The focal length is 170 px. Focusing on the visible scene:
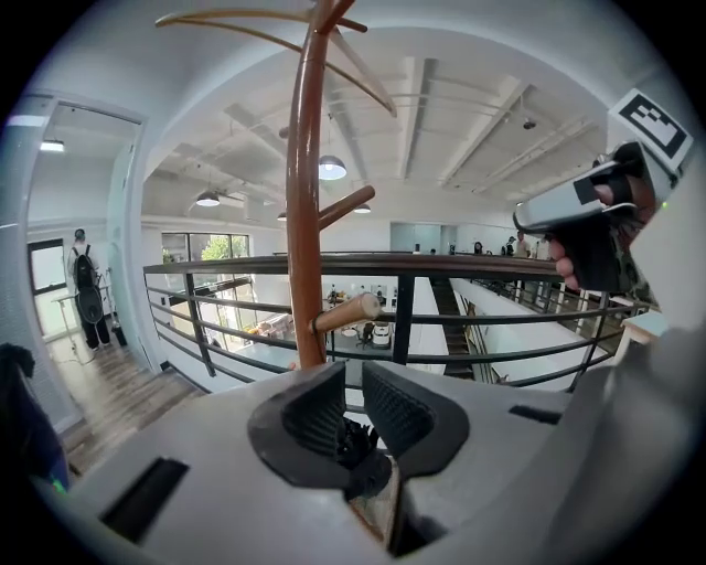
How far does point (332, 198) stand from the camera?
4955 mm

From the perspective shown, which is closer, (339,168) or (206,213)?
(339,168)

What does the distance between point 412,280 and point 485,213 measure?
6.184 metres

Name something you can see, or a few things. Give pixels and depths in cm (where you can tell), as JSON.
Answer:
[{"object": "pole", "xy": [303, 221], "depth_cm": 14.0}, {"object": "peg", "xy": [348, 312]}]

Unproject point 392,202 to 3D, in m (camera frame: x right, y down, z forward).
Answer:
(1.218, -2.587, 5.076)

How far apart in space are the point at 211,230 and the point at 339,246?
401.6 cm

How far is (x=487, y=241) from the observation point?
4.616 metres

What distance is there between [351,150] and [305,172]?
13.511 feet

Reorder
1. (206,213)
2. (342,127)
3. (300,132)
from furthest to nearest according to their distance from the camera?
(206,213) > (342,127) > (300,132)

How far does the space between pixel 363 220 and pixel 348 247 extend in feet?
3.578

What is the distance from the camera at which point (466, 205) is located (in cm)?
461.4

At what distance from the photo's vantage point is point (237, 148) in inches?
92.40

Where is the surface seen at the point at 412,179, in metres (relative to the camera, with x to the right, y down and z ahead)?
(1.804, -3.235, 4.639)

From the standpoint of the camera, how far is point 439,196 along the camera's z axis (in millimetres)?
4708

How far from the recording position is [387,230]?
17.895ft

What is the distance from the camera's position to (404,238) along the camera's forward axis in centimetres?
561.1

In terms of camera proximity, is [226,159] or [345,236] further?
[345,236]

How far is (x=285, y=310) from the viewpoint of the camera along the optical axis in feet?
2.402
